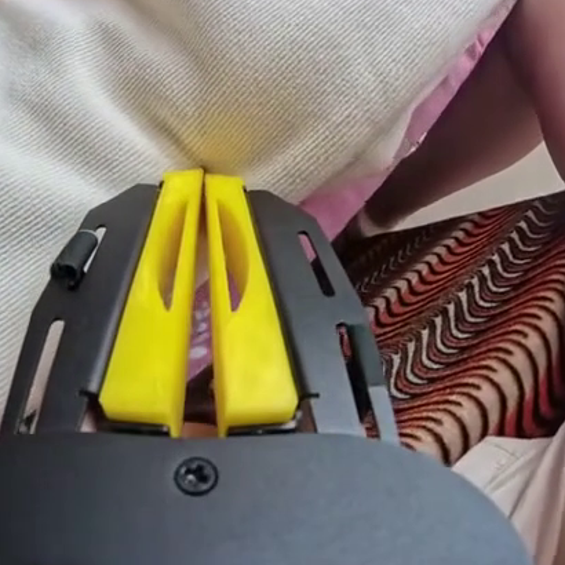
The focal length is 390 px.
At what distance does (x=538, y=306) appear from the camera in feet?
0.72

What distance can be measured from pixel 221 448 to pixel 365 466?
0.02 m

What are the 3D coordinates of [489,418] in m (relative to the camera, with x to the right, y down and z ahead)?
(0.113, 0.079, 0.199)

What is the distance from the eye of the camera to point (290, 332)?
0.265 ft

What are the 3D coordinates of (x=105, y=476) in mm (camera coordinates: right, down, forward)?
(-24, 30, 52)

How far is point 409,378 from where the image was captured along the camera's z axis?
0.25 metres

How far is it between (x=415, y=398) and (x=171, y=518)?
207 millimetres

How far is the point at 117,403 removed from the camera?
0.07 metres

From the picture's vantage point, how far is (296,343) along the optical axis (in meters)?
0.08

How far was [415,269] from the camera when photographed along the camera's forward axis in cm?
36.9

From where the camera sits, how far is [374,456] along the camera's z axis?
6.0 cm

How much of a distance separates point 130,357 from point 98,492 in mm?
28

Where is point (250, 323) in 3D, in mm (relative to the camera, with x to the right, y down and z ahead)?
(-6, 8, 82)

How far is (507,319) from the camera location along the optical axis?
0.755ft

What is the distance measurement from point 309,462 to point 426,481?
2.0 cm

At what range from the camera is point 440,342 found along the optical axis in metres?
0.26
